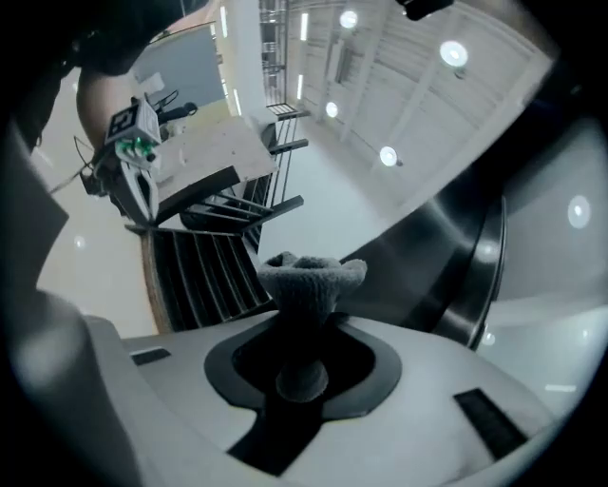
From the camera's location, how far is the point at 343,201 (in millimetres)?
3891

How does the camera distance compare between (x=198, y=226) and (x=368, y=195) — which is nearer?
(x=198, y=226)

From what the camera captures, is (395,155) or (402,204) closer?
(395,155)

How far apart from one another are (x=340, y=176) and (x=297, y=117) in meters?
2.278

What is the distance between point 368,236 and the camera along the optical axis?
11.729 ft

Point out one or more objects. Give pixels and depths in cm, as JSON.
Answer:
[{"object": "cloth", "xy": [309, 281], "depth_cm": 7.6}]

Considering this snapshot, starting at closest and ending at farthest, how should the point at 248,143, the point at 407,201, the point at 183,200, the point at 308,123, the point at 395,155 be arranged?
1. the point at 183,200
2. the point at 248,143
3. the point at 395,155
4. the point at 407,201
5. the point at 308,123

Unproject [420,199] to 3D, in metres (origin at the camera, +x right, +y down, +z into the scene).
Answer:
(3.111, -1.042, 3.142)

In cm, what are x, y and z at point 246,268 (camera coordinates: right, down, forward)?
(-88.6, 46.8, 206.5)

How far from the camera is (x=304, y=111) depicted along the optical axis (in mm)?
3535

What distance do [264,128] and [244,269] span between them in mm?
3889

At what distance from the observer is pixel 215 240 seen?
1810 mm

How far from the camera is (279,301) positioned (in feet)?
0.265

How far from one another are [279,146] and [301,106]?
12.344ft

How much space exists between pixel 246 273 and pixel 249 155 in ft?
5.494

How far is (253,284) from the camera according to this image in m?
1.997

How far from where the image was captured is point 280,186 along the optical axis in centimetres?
286.7

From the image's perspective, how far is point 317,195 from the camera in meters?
3.825
